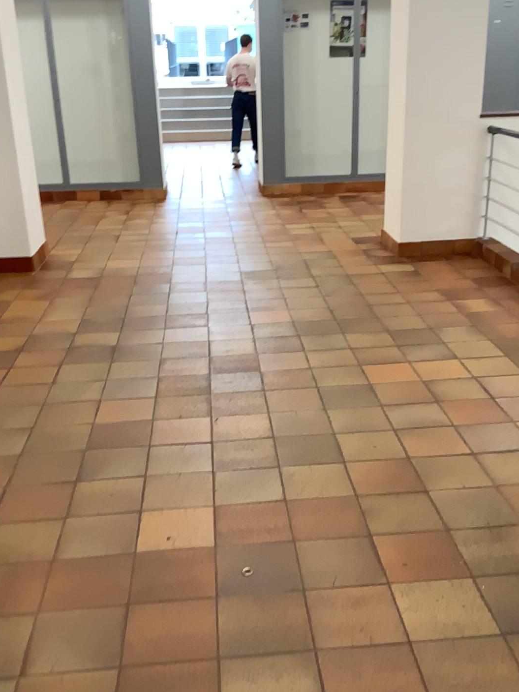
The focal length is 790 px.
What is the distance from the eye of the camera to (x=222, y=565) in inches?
94.6

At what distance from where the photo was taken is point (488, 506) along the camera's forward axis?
2658 mm

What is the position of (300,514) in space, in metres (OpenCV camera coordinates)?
(0.14, 0.57, 2.66)

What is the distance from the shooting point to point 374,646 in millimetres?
2047

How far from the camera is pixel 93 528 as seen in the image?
261 cm

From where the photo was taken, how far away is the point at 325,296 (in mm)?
4982

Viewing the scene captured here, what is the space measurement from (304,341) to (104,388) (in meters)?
1.14

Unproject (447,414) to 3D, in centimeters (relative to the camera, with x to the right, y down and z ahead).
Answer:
(81, 30, 336)

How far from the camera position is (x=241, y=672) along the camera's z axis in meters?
1.98

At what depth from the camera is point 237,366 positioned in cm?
396

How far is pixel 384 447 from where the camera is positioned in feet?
10.2

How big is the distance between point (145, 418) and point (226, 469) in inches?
23.8

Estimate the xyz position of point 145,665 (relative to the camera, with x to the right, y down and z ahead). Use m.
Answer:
(-0.29, 0.82, 2.01)

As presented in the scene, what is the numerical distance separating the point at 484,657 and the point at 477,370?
2001 millimetres

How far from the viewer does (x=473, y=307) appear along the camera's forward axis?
15.4 feet
